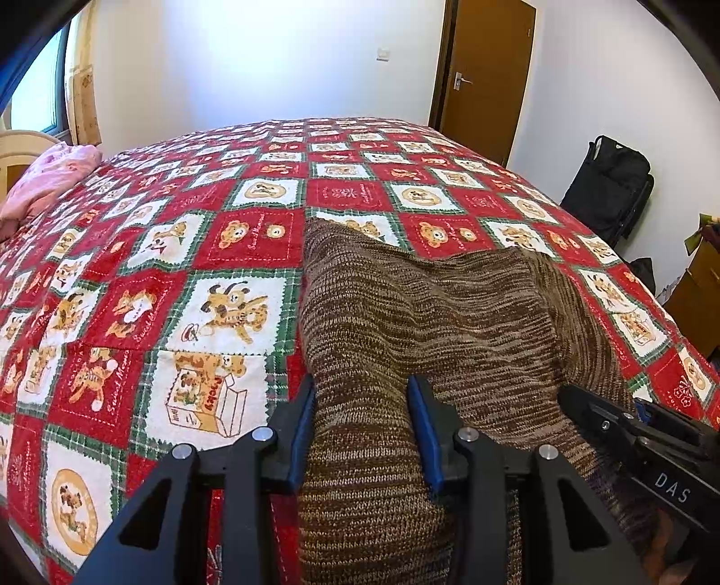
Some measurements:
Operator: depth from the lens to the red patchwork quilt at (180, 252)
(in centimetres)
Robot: approximately 20.8 centimetres
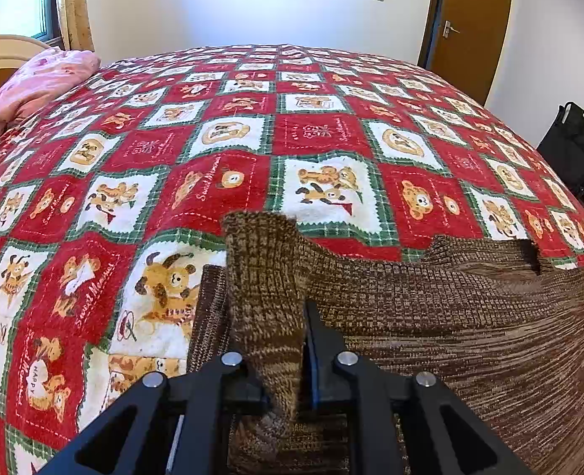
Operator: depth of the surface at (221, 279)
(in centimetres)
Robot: approximately 12.8 centimetres
